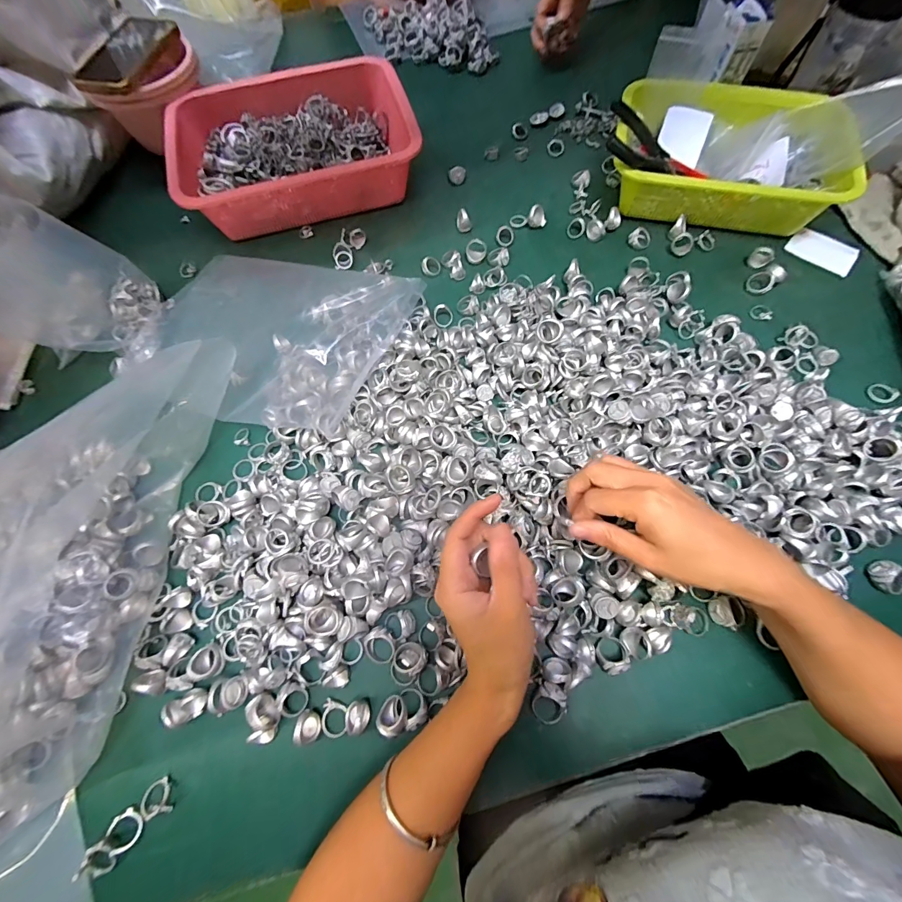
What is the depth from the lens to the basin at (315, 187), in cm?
53.6
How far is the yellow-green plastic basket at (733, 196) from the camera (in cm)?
49.8
